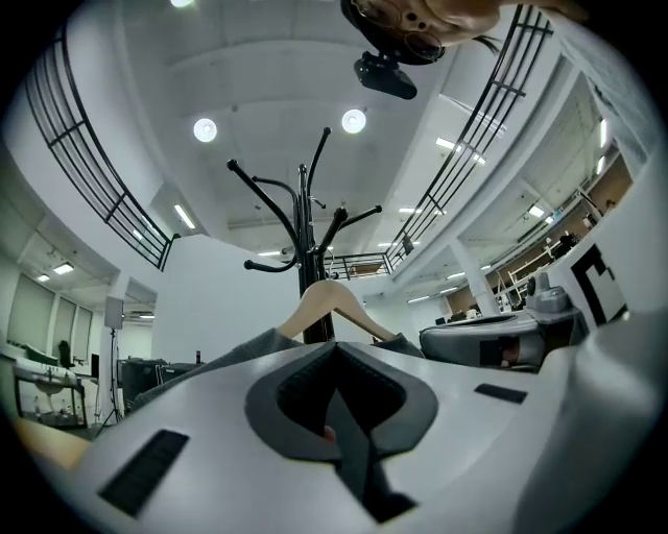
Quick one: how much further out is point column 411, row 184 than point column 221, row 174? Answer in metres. 1.21
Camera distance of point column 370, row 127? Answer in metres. 3.29
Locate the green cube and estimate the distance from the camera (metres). not visible
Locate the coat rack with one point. column 303, row 209
